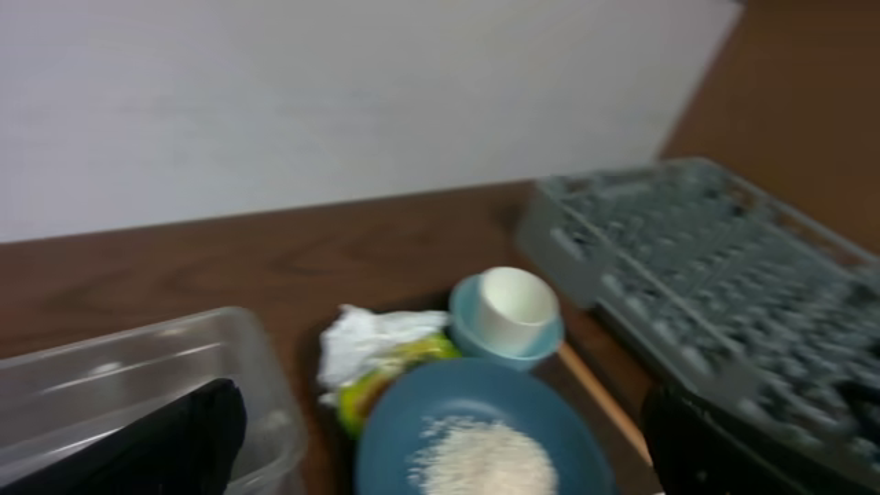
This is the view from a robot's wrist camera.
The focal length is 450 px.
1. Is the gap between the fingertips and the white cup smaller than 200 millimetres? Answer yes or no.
no
